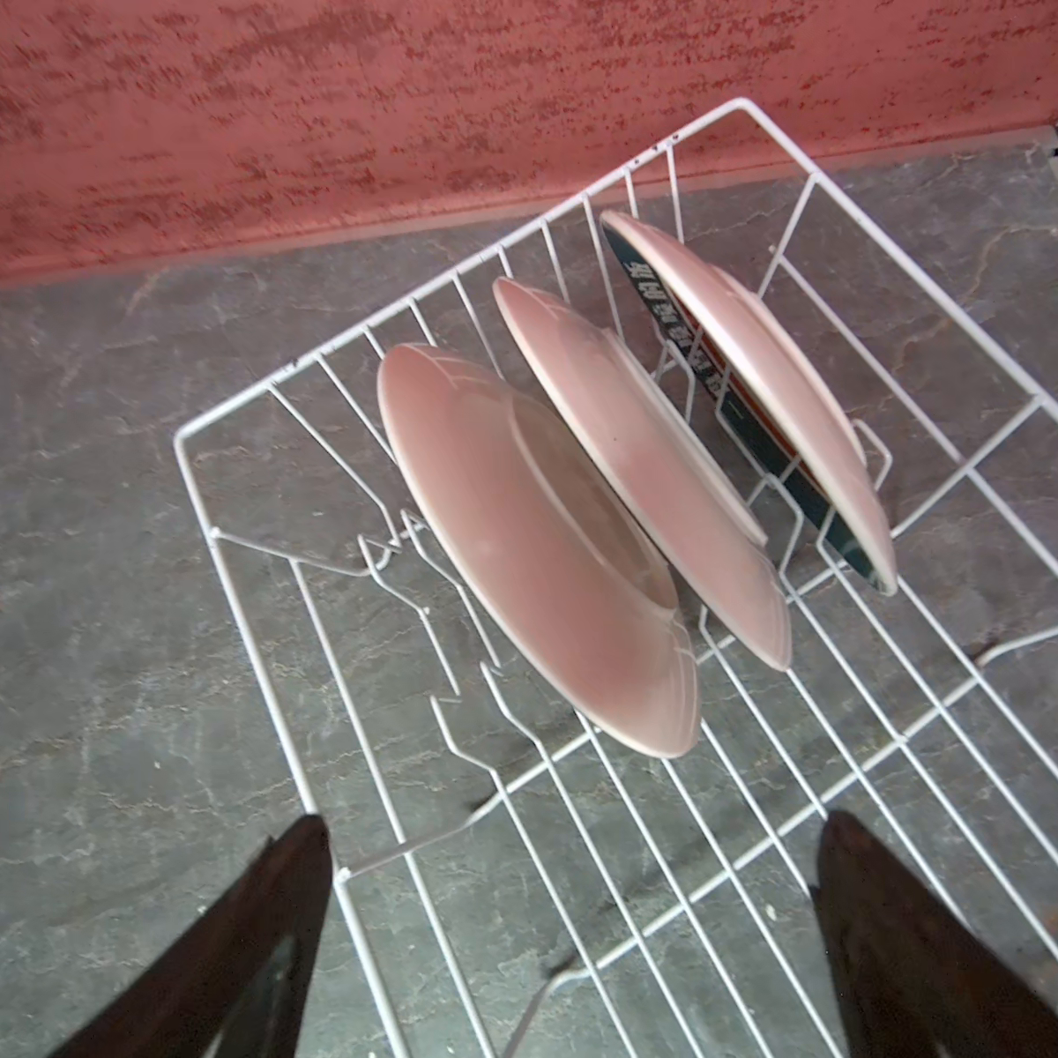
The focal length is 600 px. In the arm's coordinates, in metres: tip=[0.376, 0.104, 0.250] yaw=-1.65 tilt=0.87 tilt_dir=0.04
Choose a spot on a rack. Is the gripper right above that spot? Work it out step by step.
Rack: pixel (1001, 824)
Going straight down, the gripper lands at: (620, 804)
Offset right in the picture ≈ 0.184 m
Offset up in the picture ≈ -0.008 m
Picture right, in the arm's axes = (cos(yaw), sin(yaw)) = (cos(-1.65), sin(-1.65)) = (-0.079, -0.997)
Picture up, in the arm's axes = (-sin(yaw), cos(yaw)) = (0.997, -0.079)
Move = offset right · picture right + offset up · picture up = 0.184 · (-0.079, -0.997) + (-0.008) · (0.997, -0.079) = (-0.023, -0.183) m
Target = tip + move = (0.376, 0.104) + (-0.023, -0.183) = (0.353, -0.079) m
Distance to move = √((-0.023)² + (-0.183)²) = 0.184 m
Lined up (within 0.02 m)? 0.184 ≥ 0.02, so no
